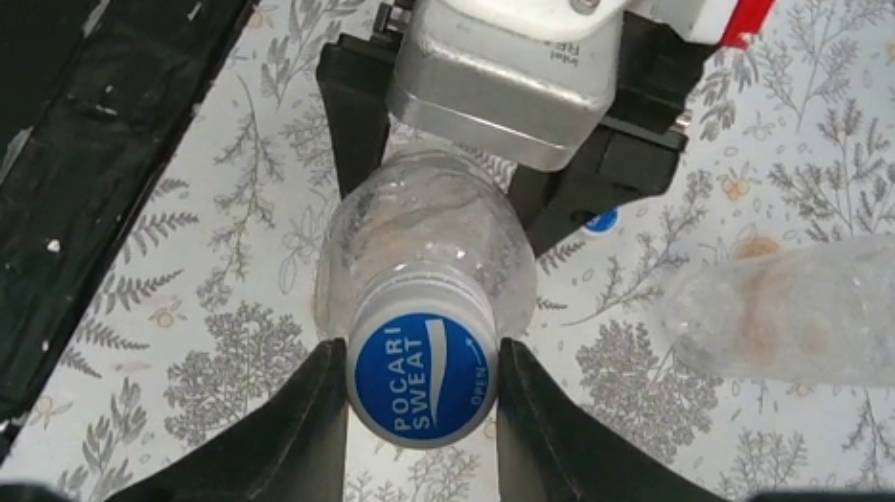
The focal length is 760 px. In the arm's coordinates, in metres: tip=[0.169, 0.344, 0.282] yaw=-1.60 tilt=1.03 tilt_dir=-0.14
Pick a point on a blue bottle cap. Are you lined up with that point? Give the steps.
Blue bottle cap: at (422, 380)
Spot straight below the gripper: (424, 359)
Offset right in the picture ≈ -0.003 m
Offset up in the picture ≈ -0.004 m
Picture right, in the arm's axes = (cos(yaw), sin(yaw)) = (cos(-1.60), sin(-1.60)) = (-0.029, -1.000)
Picture up, in the arm's axes = (-sin(yaw), cos(yaw)) = (1.000, -0.029)
Move = offset right × picture right + offset up × picture up = -0.003 × (-0.029, -1.000) + (-0.004) × (1.000, -0.029) = (-0.004, 0.003) m
Target = tip + move = (0.169, 0.344) + (-0.004, 0.003) = (0.165, 0.347) m
Distance to move = √((-0.004)² + 0.003²) = 0.005 m
Lined up (within 0.02 m)? 0.005 < 0.02, so yes
